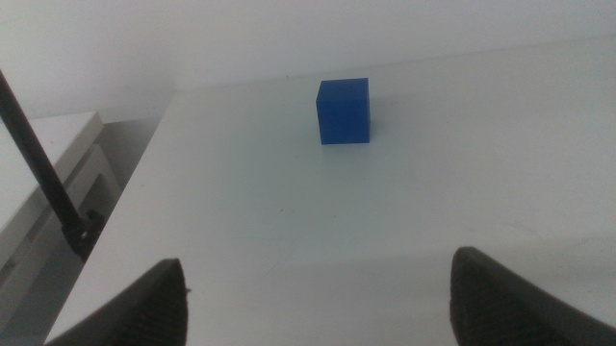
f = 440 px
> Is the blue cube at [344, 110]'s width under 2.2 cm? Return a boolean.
false
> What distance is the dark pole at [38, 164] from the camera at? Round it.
Estimated at 41 cm.
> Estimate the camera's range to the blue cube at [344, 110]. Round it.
The camera is 41 cm from the blue cube at [344, 110].
